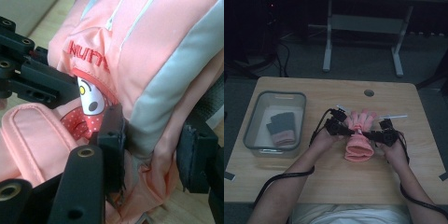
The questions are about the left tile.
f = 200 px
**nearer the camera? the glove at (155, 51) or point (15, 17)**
glove at (155, 51)

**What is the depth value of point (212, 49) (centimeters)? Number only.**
6.3

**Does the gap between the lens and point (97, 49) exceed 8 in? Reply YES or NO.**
NO

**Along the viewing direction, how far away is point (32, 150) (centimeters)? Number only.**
9.0

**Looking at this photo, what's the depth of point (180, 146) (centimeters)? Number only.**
8.3

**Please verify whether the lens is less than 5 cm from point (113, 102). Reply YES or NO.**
NO

